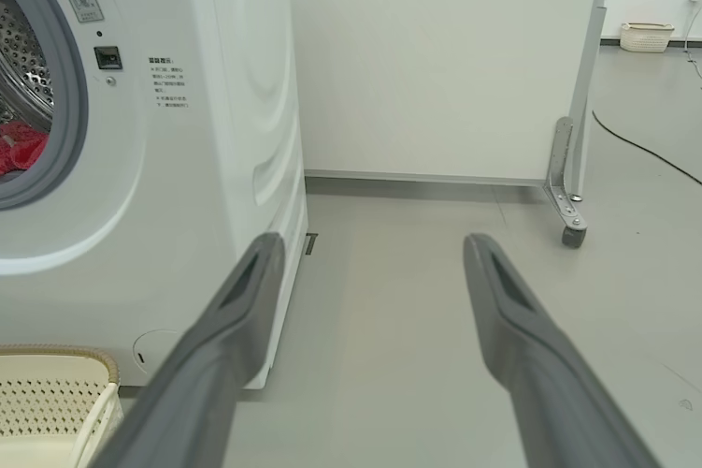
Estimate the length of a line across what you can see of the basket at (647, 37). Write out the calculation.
Physical size ≈ 31.6 cm
Endpoints: (621, 37), (669, 38)
Size in the image = √((669 - 621)² + (38 - 37)²) = 48 px
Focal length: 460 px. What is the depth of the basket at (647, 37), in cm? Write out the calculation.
Distance from the camera = focal length · physical size / size in the image = 460 · 31.6 / 48 = 302.8 cm
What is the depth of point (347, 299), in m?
0.850
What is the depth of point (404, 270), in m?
0.920
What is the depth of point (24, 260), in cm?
53.4
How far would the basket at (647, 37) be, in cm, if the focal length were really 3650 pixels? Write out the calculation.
Distance from the camera = focal length · physical size / size in the image = 3650 · 31.6 / 48 = 2402.9 cm
